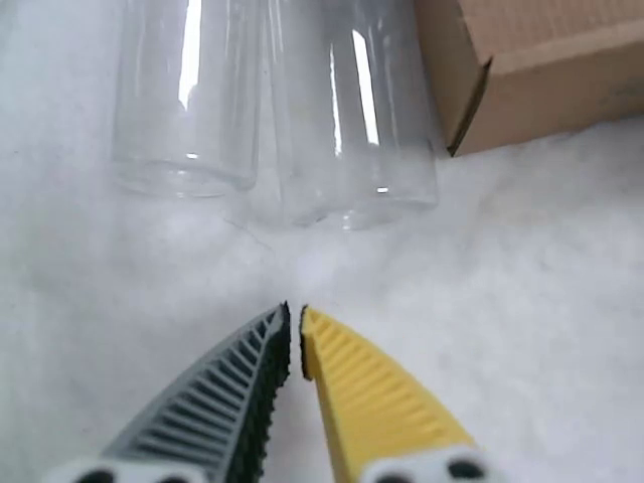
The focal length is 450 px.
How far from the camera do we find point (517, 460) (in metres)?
0.152

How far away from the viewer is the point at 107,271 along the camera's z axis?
0.589 ft

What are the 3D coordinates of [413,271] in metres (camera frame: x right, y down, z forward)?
(0.033, 0.009, 0.167)

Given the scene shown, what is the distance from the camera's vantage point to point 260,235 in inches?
6.88

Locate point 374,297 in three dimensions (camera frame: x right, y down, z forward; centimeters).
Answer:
(1.9, 1.9, 16.8)

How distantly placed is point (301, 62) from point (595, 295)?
0.428 ft

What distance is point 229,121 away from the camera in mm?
165

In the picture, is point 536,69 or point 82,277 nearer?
point 536,69

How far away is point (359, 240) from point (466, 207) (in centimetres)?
4.1

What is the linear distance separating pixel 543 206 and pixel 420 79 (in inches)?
2.48

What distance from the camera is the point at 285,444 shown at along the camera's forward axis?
6.44 inches

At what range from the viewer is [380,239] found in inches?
6.59

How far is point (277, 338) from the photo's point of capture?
121mm

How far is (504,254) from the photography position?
0.162m

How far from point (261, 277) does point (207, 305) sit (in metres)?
0.023

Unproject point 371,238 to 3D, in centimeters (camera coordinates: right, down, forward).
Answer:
(1.8, -0.3, 16.8)

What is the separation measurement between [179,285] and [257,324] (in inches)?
2.54

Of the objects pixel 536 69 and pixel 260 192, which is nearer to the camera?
pixel 536 69

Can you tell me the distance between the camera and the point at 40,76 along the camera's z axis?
0.631 ft

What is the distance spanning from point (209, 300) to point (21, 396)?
3.22 inches
